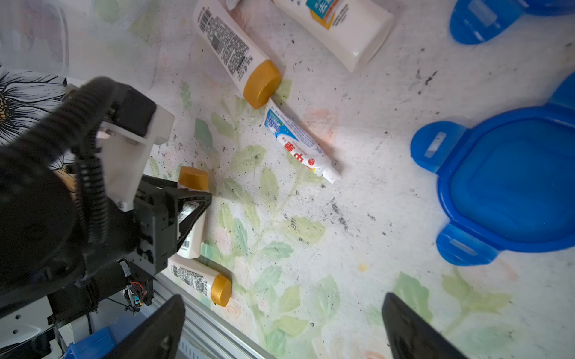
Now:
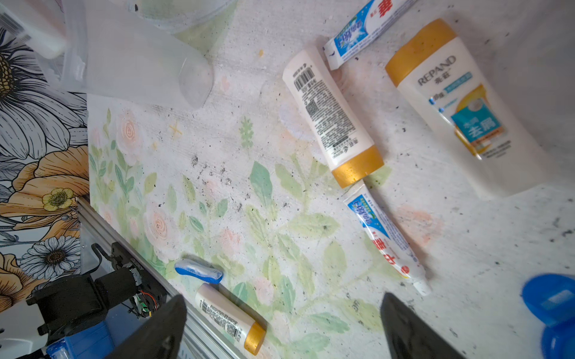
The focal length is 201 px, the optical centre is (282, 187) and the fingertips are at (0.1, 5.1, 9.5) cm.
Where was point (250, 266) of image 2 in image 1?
[209, 220]
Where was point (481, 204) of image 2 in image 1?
[361, 82]
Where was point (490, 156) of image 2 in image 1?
[337, 23]
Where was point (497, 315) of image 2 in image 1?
[399, 183]
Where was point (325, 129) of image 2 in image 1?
[228, 57]
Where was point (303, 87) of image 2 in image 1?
[206, 27]
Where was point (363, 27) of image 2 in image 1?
out of view
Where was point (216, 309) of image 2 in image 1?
[184, 269]
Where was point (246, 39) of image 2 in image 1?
[172, 14]
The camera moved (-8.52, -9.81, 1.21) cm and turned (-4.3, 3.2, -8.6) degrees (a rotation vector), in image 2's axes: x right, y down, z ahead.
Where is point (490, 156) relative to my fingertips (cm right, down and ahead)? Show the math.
Same point in image 1: (337, 23)
Lens distortion: small
With the camera's turn undone = (337, 23) rotated by (4.3, -3.2, 8.6) degrees = (354, 10)
Shift in y = 10 − 156 = -146 px
Pixels from centre = 10 − 187 = -177 px
Depth = (focal length × move down − pixels from centre × move ahead) ÷ shift = (201 × (-9.81) − (-177) × 1.21) ÷ (-146) = (-1971.81 − (-214.17)) ÷ (-146) = -1757.64 ÷ (-146) = 12.0 cm
Right of the camera = (x − centre x) × depth ÷ focal length = (490 − 282) × 12.0 ÷ 201 = 12.4 cm
Down from the camera = (y − centre y) × depth ÷ focal length = (156 − 187) × 12.0 ÷ 201 = -1.9 cm
Offset = (right, down, depth) − fingertips = (12.4, -1.9, 12.0) − (0.1, 5.1, 9.5) = (12.3, -7.0, 2.5) cm
Would closing now pinch that exact spot? no
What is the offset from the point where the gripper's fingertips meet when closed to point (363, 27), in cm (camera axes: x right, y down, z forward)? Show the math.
Same point in image 1: out of view, so can't triangulate
Depth by eye ≈ 16.8 cm
Right of the camera ≈ 6.8 cm
Down from the camera ≈ -12.5 cm
Offset = (right, down, depth) − fingertips = (6.8, -12.5, 16.8) − (0.1, 5.1, 9.5) = (6.7, -17.6, 7.3) cm
Would closing now pinch that exact spot? no
